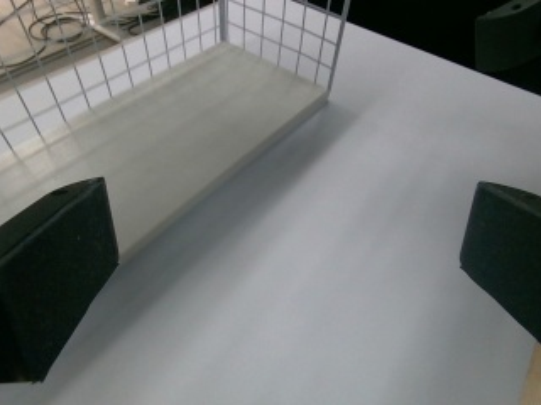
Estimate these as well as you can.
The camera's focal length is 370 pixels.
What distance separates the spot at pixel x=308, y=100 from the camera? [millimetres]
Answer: It's roughly 374 millimetres from the lens.
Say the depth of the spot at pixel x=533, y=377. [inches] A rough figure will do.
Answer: Somewhere near 9 inches.
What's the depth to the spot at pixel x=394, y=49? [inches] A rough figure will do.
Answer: 19 inches, roughly.
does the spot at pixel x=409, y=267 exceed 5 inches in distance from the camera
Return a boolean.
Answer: true
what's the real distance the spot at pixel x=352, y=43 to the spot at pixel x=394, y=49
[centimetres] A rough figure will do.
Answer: 6 centimetres
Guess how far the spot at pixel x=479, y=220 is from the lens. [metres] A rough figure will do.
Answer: Around 0.09 metres.
